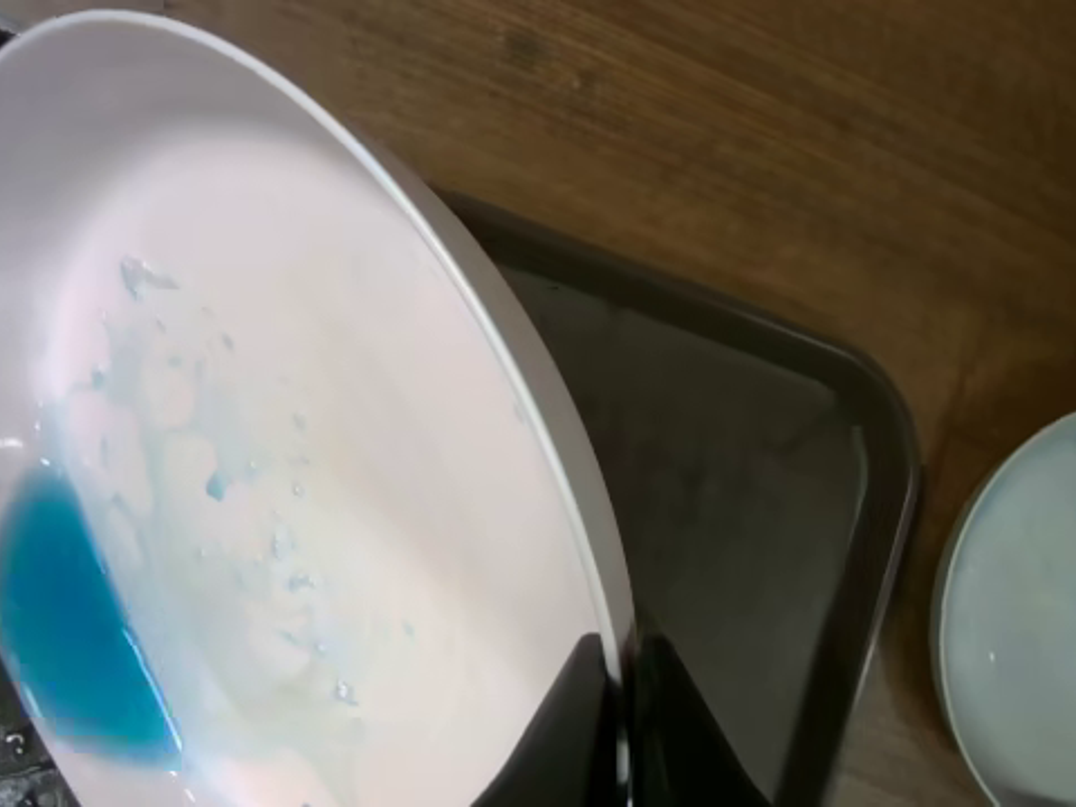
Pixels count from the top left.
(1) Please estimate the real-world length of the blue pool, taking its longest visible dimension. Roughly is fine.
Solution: approximately 6cm
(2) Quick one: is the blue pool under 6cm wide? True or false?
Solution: true
